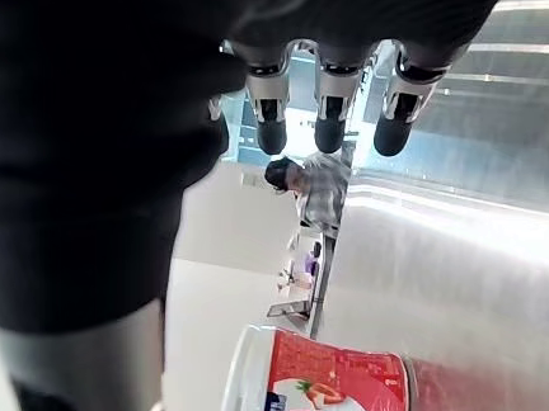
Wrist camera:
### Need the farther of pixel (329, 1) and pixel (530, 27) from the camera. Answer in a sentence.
Between pixel (329, 1) and pixel (530, 27), the object deeper in the scene is pixel (530, 27).

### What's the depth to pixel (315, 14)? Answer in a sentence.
The depth of pixel (315, 14) is 8.5cm.

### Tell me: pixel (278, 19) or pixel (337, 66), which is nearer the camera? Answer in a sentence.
The nearer to the camera, of pixel (278, 19) and pixel (337, 66), is pixel (278, 19).

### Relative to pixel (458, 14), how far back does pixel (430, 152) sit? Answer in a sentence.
The offset in depth of pixel (430, 152) relative to pixel (458, 14) is 17.6cm.

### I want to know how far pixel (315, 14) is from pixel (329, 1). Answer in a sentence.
The segment joining pixel (315, 14) and pixel (329, 1) has a length of 0.4cm.

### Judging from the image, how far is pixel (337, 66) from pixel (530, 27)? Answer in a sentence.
Taking depth into account, pixel (337, 66) and pixel (530, 27) are 8.3cm apart.

